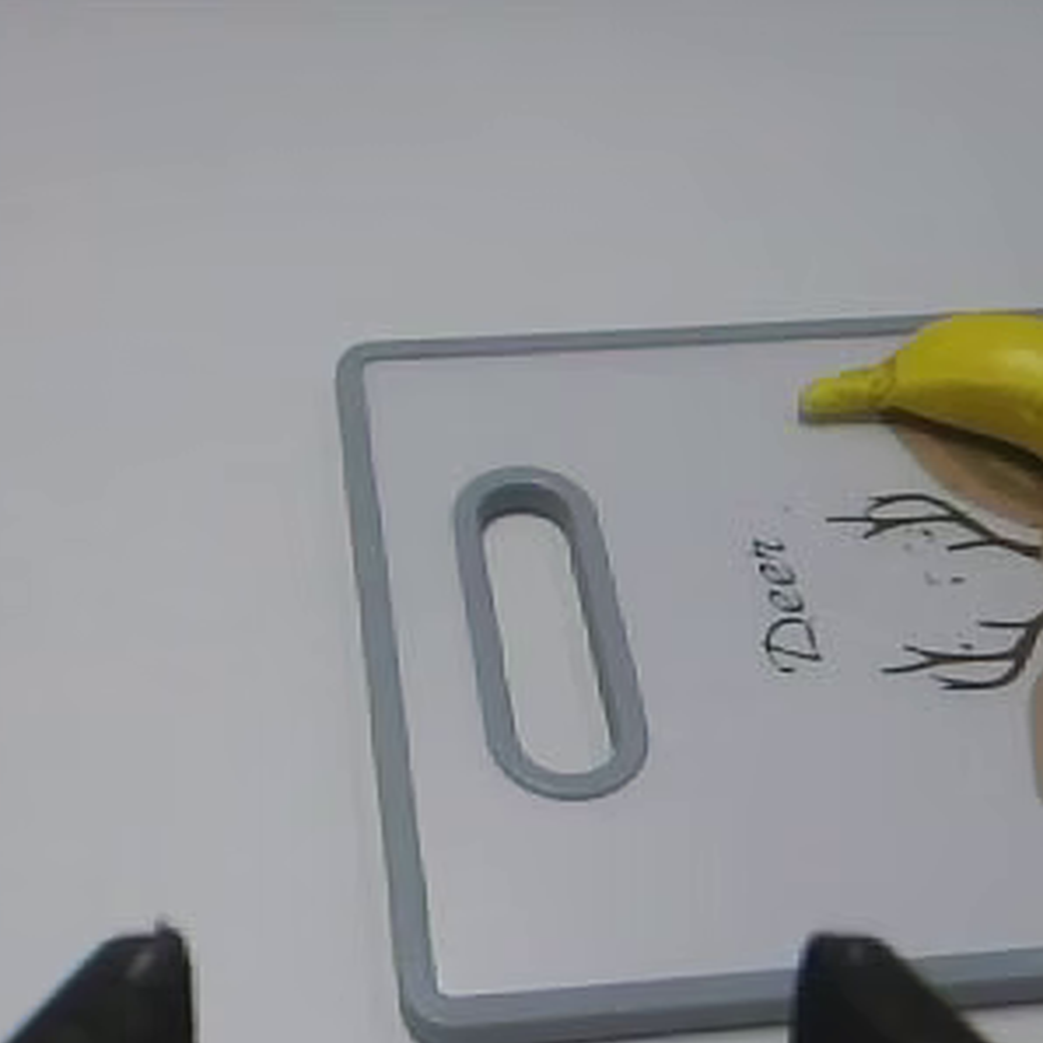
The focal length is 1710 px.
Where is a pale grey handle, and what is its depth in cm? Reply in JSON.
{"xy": [523, 491], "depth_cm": 48.5}
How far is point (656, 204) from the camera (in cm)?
58.4
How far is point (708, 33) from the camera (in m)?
0.655
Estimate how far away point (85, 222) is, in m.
0.571
